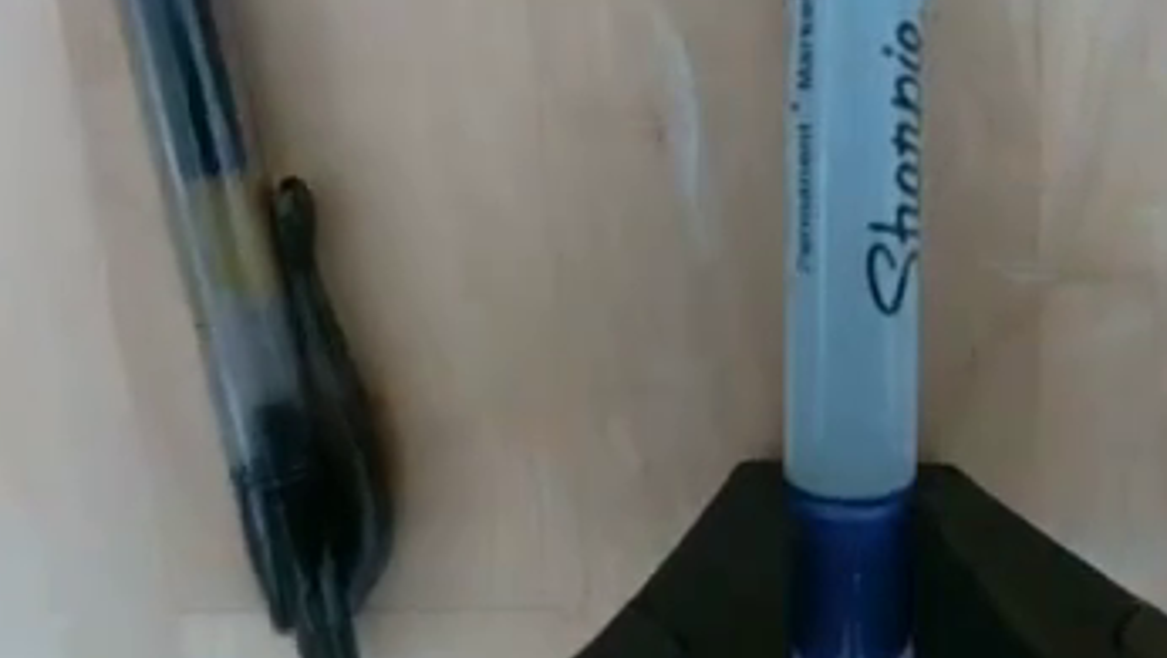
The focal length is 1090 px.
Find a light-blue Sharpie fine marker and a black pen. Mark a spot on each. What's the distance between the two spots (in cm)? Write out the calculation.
Light-blue Sharpie fine marker: at (851, 150), depth ≈ 9.4 cm
Black pen: at (231, 217), depth ≈ 10.1 cm
Offset across the image ≈ 5.7 cm
Depth offset = 10.1 − 9.4 = 0.7 cm
Straight-line distance = √(offset across the image² + depth offset²) = √(5.7² + 0.7²) = 5.7 cm
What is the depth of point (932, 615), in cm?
8.8
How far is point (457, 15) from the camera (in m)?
0.102
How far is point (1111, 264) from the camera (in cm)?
10.3
